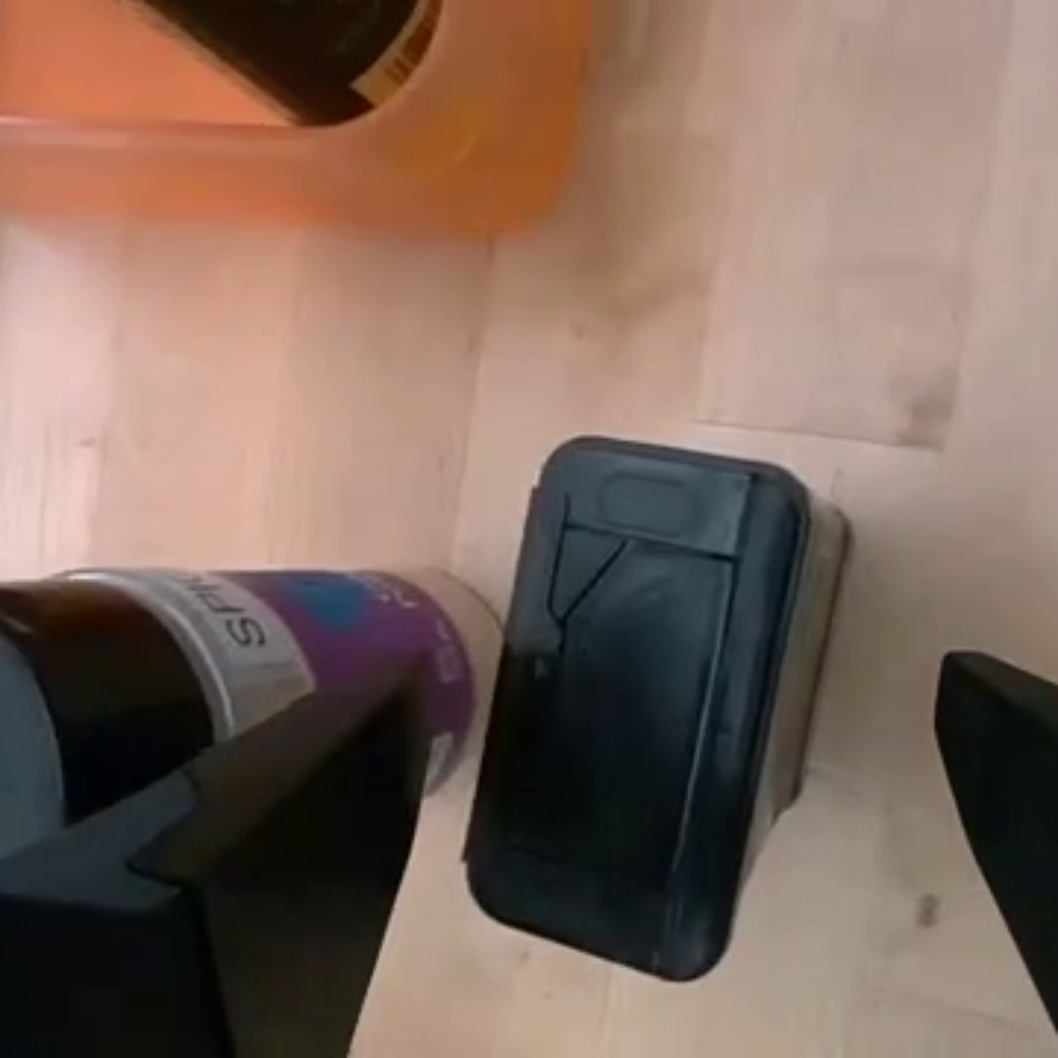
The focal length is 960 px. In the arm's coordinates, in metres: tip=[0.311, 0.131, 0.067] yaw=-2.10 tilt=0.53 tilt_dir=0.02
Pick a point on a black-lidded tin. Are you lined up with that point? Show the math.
Black-lidded tin: at (650, 700)
Where the gripper would land: (686, 704)
Offset right in the image ≈ -0.001 m
Offset up in the image ≈ 0.000 m
Image right, in the arm's axes = (cos(yaw), sin(yaw)) = (cos(-2.10), sin(-2.10)) = (-0.505, -0.863)
Image up, in the arm's axes = (-sin(yaw), cos(yaw)) = (0.863, -0.505)
Move = offset right × image right + offset up × image up = -0.001 × (-0.505, -0.863) + 0.000 × (0.863, -0.505) = (0.001, 0.001) m
Goal = tip + move = (0.311, 0.131) + (0.001, 0.001) = (0.312, 0.132) m
Distance to move = √(0.001² + 0.001²) = 0.001 m
Lined up (within 0.02 m)? 0.001 < 0.02, so yes
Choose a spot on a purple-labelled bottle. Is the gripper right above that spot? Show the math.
Purple-labelled bottle: at (95, 683)
Where the gripper would land: (686, 704)
Offset right in the image ≈ -0.057 m
Offset up in the image ≈ 0.003 m
Image right, in the arm's axes = (cos(yaw), sin(yaw)) = (cos(-2.10), sin(-2.10)) = (-0.505, -0.863)
Image up, in the arm's axes = (-sin(yaw), cos(yaw)) = (0.863, -0.505)
Move = offset right × image right + offset up × image up = -0.057 × (-0.505, -0.863) + 0.003 × (0.863, -0.505) = (0.031, 0.048) m
Goal = tip + move = (0.311, 0.131) + (0.031, 0.048) = (0.342, 0.179) m
Distance to move = √(0.031² + 0.048²) = 0.057 m
Lined up (within 0.02 m)? 0.057 ≥ 0.02, so no
